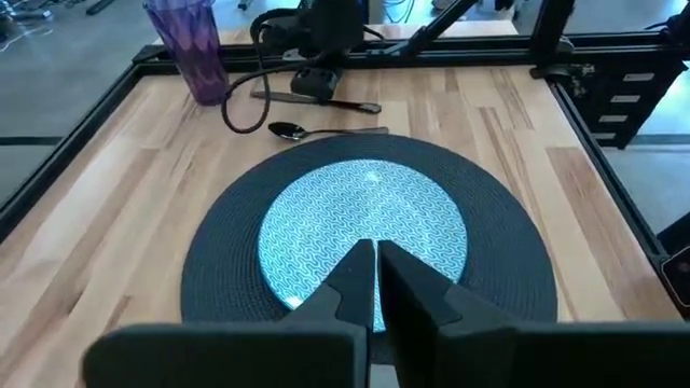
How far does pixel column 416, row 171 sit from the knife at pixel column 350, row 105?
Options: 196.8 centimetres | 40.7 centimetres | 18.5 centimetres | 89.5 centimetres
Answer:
18.5 centimetres
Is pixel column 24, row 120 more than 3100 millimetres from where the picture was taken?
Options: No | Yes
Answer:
No
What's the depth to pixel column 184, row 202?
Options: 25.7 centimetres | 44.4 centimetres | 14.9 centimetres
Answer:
44.4 centimetres
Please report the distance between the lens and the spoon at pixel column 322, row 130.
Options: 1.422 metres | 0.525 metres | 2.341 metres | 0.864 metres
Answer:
0.525 metres
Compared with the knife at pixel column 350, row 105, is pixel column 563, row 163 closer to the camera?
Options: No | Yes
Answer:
Yes
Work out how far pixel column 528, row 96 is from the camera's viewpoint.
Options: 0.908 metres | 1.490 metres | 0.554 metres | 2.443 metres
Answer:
0.554 metres
